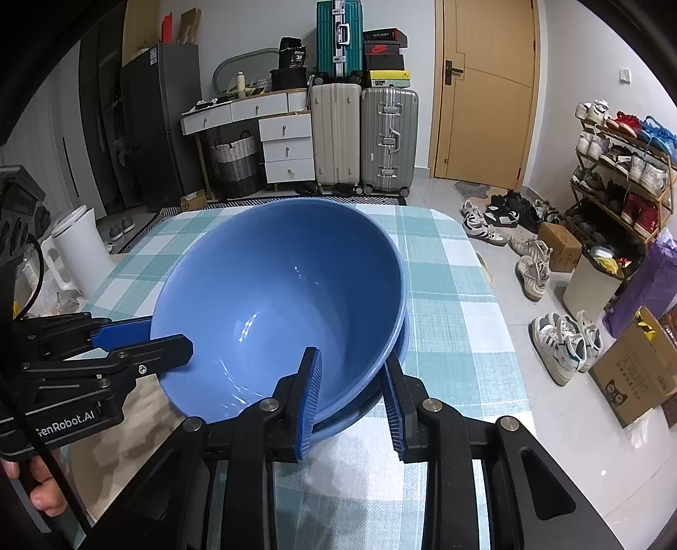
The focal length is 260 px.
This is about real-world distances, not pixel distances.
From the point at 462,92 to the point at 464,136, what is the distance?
47.0 centimetres

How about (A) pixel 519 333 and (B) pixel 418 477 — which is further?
(A) pixel 519 333

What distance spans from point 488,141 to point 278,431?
289.6 centimetres

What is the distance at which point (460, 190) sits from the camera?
206.2 centimetres

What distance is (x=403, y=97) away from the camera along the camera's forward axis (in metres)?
1.313

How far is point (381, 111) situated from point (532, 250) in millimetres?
1268

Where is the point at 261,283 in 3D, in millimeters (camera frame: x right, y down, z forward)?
(-78, -7, 215)

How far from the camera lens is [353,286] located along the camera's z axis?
0.188 m

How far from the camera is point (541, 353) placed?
797 millimetres

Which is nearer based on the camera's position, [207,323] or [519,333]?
[207,323]

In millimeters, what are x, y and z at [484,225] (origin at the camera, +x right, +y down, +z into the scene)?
(812, -403, 1391)

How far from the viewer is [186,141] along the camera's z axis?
1.660m

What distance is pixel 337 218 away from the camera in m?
0.191

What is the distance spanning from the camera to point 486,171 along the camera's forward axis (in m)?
2.262

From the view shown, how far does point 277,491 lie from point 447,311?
0.286m

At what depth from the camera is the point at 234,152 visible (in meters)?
1.675

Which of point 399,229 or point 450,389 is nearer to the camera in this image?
point 450,389

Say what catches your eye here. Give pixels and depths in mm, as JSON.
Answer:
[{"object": "teal-and-white checked woven tablecloth", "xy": [444, 296], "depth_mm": 345}]
